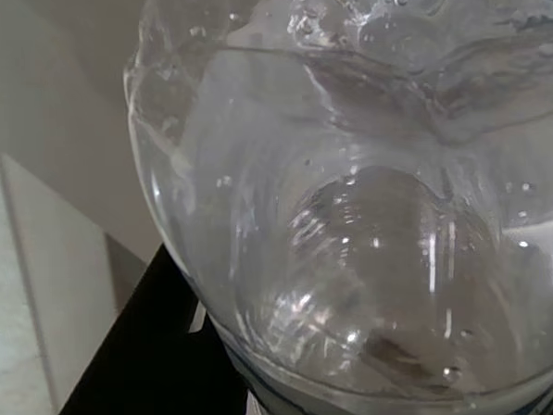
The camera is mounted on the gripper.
distance camera the spot at (x=118, y=284)
Report lengths in centimeters. Reply in plain English. -> Around 88.6cm.
Could you work out the distance between the spot at (x=9, y=295) and the spot at (x=35, y=83), in centimeters? Reply in plain English. -> Best guess: 40.6cm.
Estimate the distance from the camera to the spot at (x=45, y=409). Report lengths in centimeters. Reply in plain English. -> The camera is 93.1cm from the spot at (x=45, y=409).
So how far away from us is the spot at (x=66, y=381) in this picture, in centimeters? Reply in plain English. -> Its depth is about 90.7cm.
